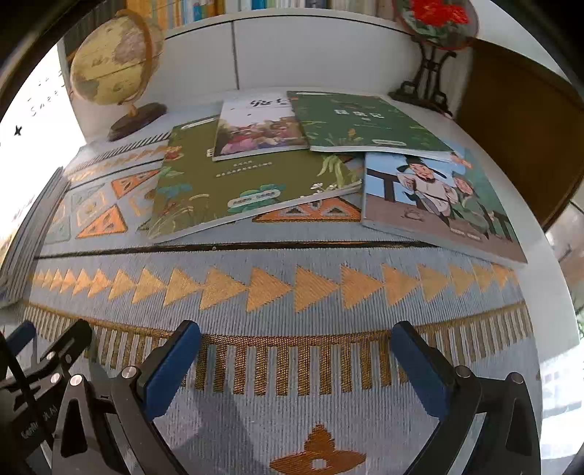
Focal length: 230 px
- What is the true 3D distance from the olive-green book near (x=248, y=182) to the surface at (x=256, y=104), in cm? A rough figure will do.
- Roughly 19cm.
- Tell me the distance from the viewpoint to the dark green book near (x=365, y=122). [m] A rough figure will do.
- Roughly 0.22m.
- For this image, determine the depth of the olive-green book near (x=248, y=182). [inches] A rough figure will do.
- Roughly 7in.
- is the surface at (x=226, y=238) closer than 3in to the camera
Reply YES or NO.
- NO.
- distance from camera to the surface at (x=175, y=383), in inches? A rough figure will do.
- Roughly 3in.
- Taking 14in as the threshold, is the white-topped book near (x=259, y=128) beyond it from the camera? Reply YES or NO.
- NO.
